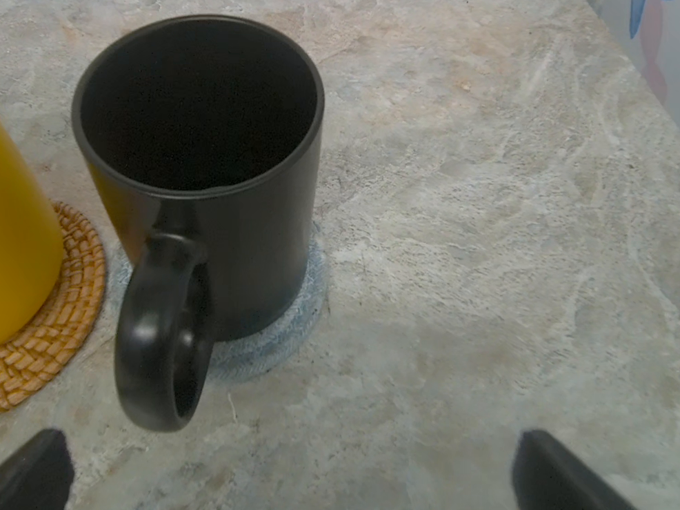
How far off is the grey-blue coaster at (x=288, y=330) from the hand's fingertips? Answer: about 4.3 inches
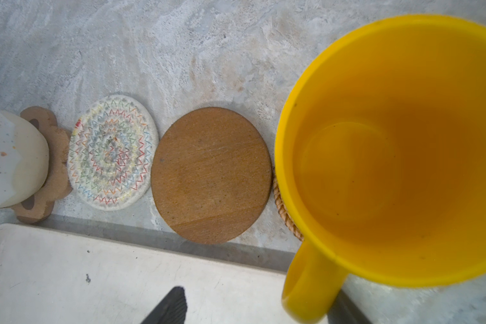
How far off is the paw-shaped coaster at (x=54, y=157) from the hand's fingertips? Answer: about 10.1 inches
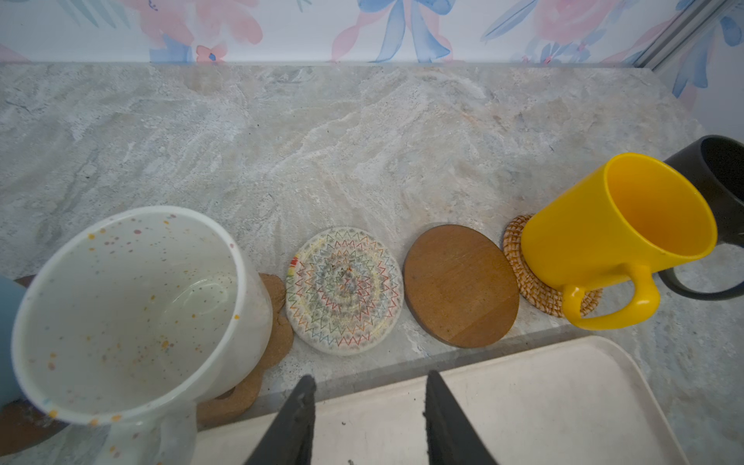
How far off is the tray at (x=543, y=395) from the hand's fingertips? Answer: about 8.1 inches
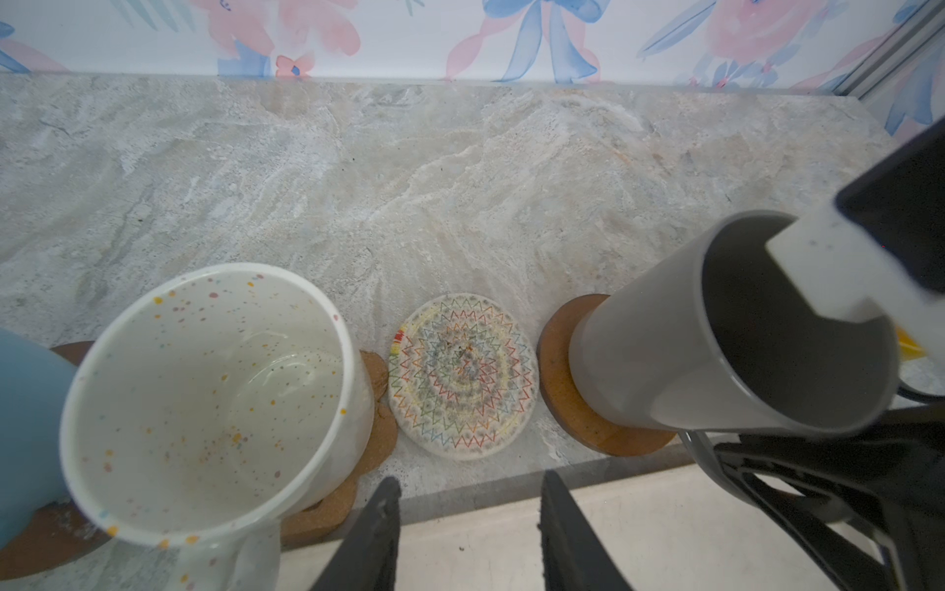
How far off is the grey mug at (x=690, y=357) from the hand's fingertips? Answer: about 4.1 inches
